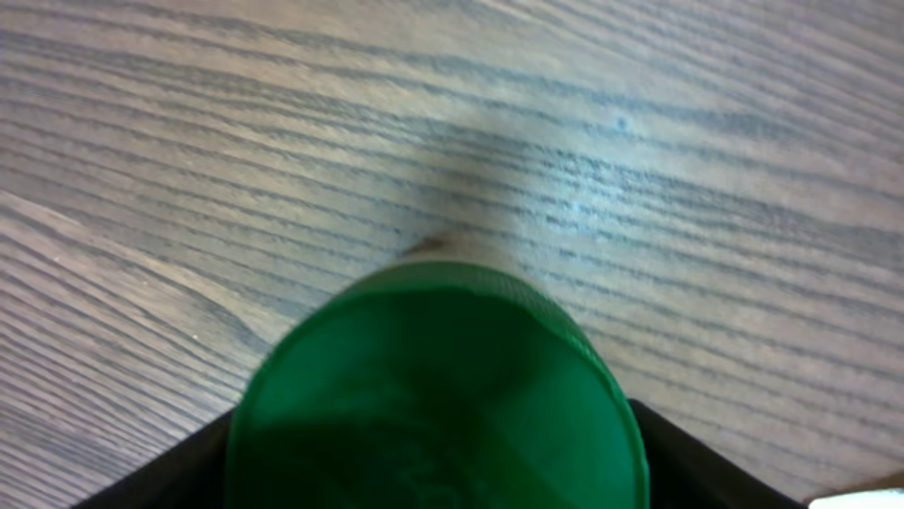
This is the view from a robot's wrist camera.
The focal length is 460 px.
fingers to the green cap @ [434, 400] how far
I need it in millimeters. About 32 mm.
